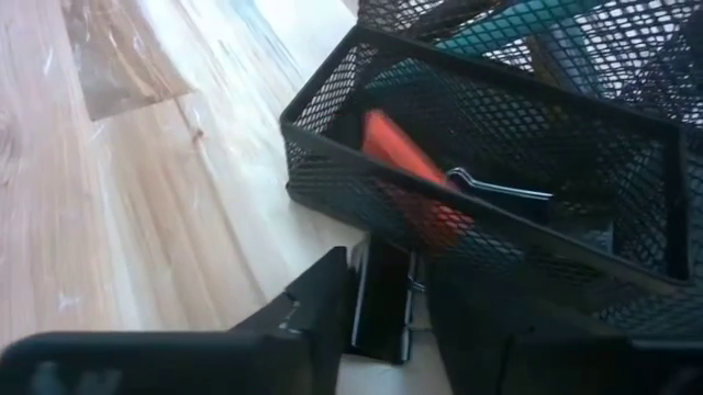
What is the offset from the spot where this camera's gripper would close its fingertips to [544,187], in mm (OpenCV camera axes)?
(49, -22, 1)

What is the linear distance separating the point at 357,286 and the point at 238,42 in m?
0.108

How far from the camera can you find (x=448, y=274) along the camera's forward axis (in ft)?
0.280

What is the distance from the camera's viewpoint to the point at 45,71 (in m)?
0.125

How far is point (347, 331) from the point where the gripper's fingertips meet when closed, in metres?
0.026

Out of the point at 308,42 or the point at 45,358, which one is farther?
the point at 308,42

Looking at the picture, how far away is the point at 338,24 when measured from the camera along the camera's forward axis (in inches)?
5.96

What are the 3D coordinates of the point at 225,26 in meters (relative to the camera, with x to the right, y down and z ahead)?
(-0.052, -0.071, 0.145)

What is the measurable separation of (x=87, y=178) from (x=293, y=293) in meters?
0.080

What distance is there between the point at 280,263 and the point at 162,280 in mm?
31

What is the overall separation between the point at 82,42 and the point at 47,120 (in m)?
0.039

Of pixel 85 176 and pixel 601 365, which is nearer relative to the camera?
pixel 601 365

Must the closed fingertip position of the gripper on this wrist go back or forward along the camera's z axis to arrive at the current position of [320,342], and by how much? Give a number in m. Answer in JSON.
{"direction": "back", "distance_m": 0.046}

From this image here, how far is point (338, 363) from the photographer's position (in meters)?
0.086

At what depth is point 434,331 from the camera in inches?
3.69

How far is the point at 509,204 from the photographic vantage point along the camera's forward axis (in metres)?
0.105

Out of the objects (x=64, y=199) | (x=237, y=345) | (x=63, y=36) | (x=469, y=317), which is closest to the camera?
(x=237, y=345)

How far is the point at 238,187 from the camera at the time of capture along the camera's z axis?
0.109 meters

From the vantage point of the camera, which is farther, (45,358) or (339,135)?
(339,135)

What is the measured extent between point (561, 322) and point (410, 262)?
0.043 m

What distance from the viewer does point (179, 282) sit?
0.093 metres

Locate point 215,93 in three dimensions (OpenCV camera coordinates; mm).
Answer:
(-49, -38, 127)

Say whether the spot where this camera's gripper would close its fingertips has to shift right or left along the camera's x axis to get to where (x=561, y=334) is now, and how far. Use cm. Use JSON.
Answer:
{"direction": "right", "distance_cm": 2.3}

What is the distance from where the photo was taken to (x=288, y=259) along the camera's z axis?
9.9cm

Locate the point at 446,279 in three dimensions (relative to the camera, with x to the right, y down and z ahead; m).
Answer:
(0.022, 0.019, 0.085)

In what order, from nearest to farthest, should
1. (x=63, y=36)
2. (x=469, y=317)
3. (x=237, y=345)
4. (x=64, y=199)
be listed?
(x=237, y=345) → (x=469, y=317) → (x=64, y=199) → (x=63, y=36)

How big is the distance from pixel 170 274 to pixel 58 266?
0.096ft
